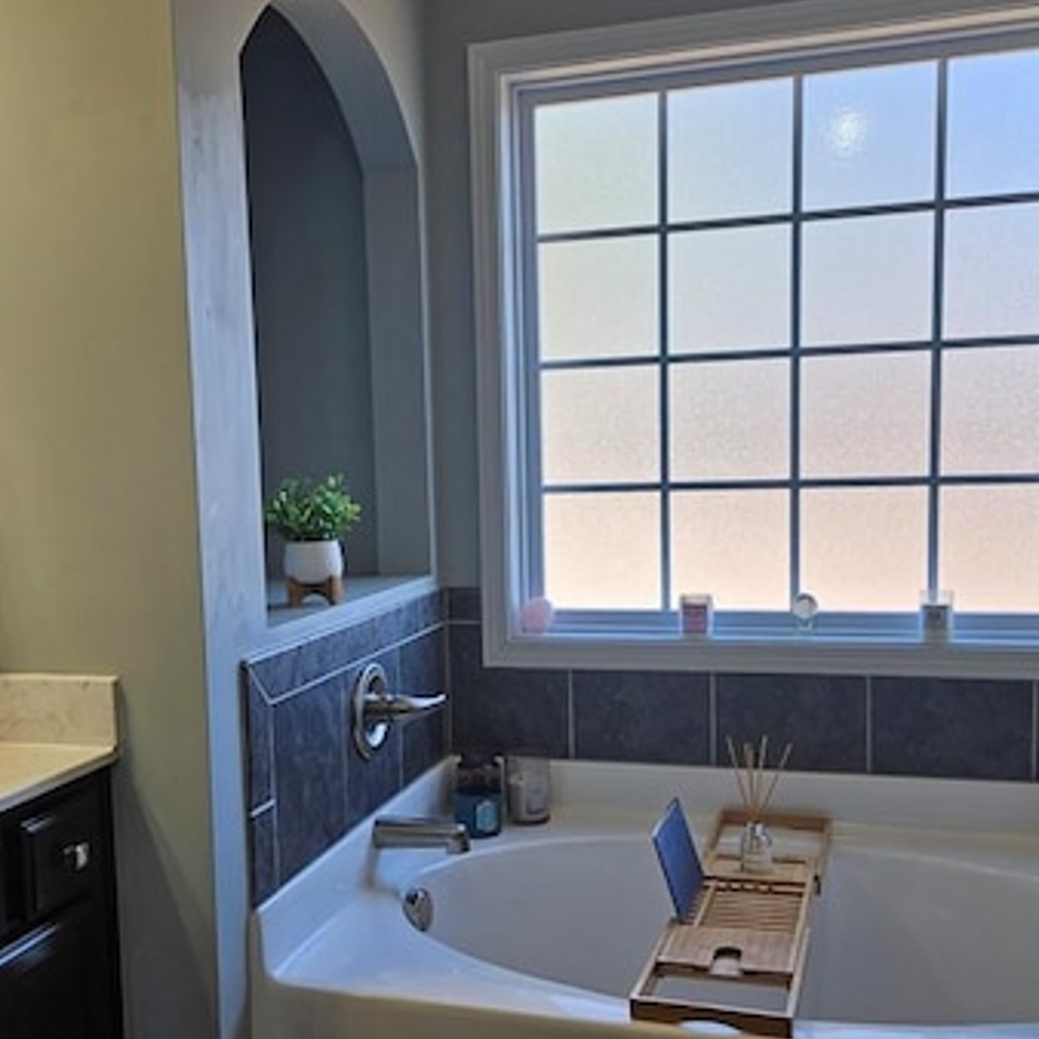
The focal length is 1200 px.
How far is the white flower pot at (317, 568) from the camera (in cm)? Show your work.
Opposite edges: (298, 541), (298, 606)
Physical size: about 12.6 cm
Apparent size = 606 - 541 = 65 px
Distance = focal length * physical size / apparent size = 1200 * 12.6 / 65 = 232.6 cm
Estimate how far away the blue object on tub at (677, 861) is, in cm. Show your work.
Opposite edges: (664, 809), (694, 916)
Physical size: about 20.3 cm
Apparent size = sqrt((694 - 664)^2 + (916 - 809)^2) = 111 px
Distance = focal length * physical size / apparent size = 1200 * 20.3 / 111 = 219.5 cm
